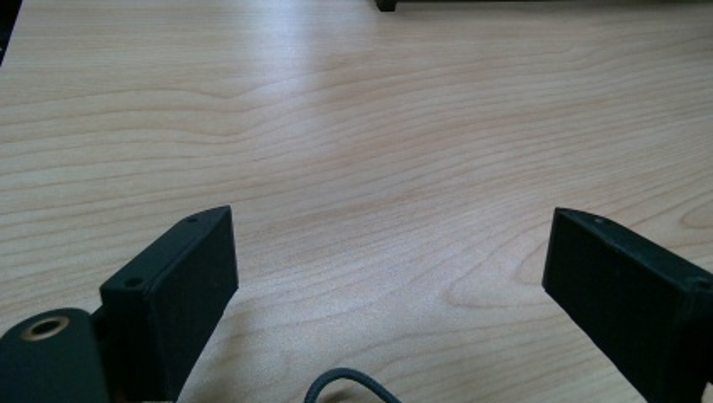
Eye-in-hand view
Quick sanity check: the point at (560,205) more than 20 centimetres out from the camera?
No
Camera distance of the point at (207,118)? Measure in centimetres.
Approx. 15.7 centimetres
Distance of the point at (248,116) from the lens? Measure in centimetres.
Approx. 16.0 centimetres
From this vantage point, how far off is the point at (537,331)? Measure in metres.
Approx. 0.118 metres
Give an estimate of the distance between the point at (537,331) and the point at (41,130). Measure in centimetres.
Approx. 19.6 centimetres
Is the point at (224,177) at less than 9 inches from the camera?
Yes
